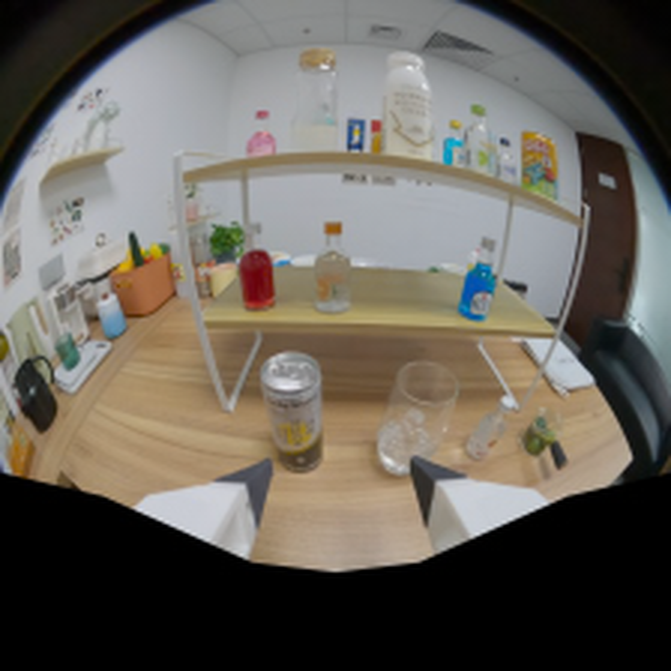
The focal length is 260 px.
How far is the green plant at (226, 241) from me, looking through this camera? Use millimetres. Its depth is about 1291 millimetres.
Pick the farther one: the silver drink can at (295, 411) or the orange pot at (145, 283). I'd go with the orange pot.
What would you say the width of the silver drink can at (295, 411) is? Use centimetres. About 4.7 centimetres.
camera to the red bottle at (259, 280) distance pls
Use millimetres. I'd estimate 272 millimetres.
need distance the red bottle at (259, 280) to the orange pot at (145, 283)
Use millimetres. The distance is about 540 millimetres.
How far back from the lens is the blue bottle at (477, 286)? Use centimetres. Close to 26.3 centimetres.
